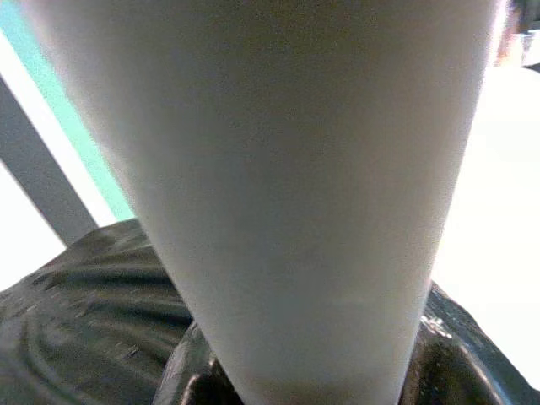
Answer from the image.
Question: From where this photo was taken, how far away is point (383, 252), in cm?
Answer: 6.5

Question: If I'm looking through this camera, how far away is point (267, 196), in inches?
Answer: 2.3

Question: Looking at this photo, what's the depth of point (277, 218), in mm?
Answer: 62

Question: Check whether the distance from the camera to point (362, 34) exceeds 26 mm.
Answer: Yes.

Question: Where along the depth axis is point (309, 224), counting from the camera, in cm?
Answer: 6.2

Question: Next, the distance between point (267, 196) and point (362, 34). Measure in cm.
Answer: 2.9

